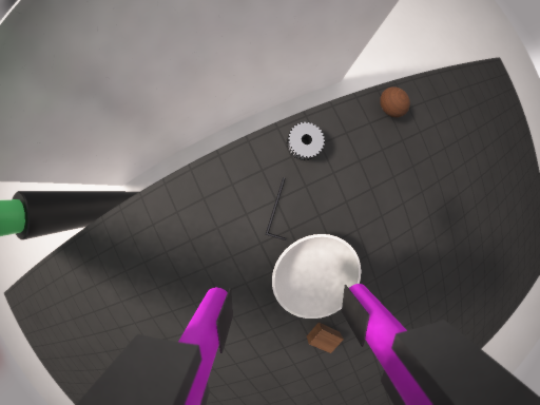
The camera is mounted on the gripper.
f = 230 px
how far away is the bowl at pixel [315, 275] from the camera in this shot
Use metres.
It's about 0.257 metres away.
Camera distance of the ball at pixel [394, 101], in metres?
About 0.221 metres from the camera.
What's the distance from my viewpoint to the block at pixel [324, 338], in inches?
It's roughly 9.7 inches from the lens.
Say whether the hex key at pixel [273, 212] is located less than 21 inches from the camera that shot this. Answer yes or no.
yes
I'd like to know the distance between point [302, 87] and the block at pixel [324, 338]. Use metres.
1.074 metres
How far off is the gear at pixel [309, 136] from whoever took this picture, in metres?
Its depth is about 0.236 metres.
